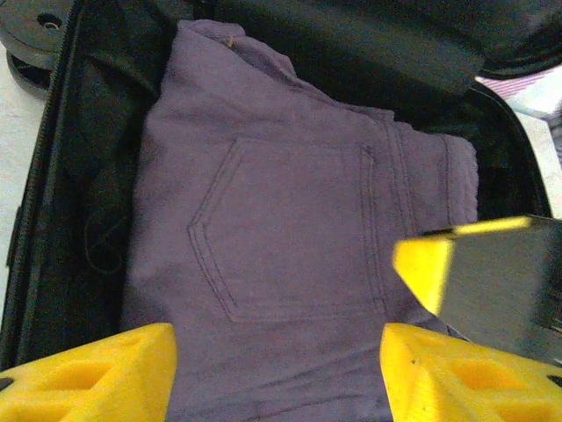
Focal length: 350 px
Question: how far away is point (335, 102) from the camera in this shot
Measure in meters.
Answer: 0.30m

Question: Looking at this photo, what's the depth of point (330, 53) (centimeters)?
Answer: 25cm

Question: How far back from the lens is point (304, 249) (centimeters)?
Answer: 23cm

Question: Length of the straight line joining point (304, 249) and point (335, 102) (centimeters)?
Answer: 14cm

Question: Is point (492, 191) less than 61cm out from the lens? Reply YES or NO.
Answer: YES

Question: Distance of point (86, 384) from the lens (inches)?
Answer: 3in

